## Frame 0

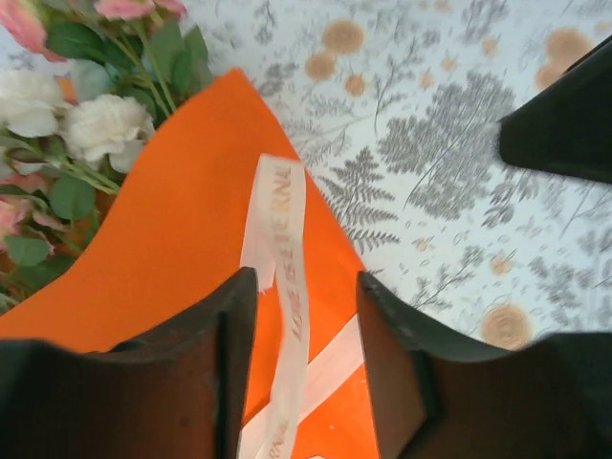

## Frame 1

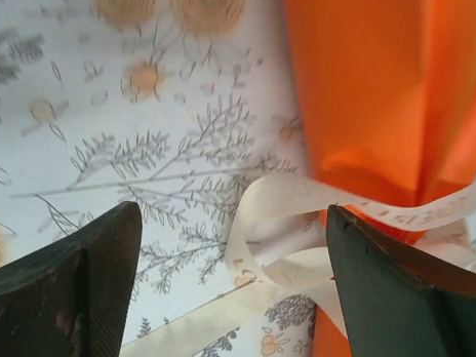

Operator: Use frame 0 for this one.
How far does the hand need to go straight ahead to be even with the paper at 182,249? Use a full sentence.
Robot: Measured along the approach axis, the fingertips are short of the paper at 182,249 by 3.0 inches.
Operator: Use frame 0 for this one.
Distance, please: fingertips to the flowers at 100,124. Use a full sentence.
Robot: From the fingertips, the distance to the flowers at 100,124 comes to 8.1 inches.
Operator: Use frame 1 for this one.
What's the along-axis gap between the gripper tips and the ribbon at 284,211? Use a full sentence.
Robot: In the gripper's forward direction, the gap from the tips to the ribbon at 284,211 measures 2.0 inches.
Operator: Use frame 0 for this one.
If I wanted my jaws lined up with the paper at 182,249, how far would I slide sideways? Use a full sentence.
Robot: Lining my fingers up with the paper at 182,249 takes a sideways move of 3.4 inches to the left.
